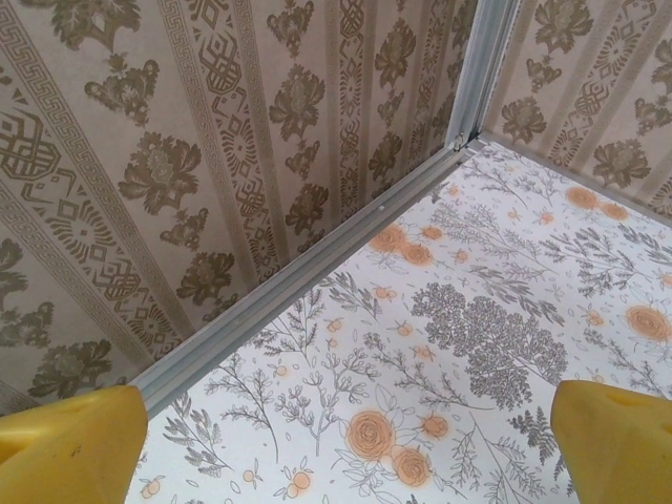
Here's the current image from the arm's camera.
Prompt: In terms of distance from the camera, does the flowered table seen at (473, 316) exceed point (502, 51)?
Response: no

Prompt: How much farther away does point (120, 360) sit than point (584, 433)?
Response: 0.313 m

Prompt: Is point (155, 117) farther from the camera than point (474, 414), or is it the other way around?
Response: point (474, 414)

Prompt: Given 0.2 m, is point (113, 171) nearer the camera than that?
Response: no

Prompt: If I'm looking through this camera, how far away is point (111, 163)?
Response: 0.281 m

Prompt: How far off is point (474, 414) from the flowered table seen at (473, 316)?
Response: 0.099 m

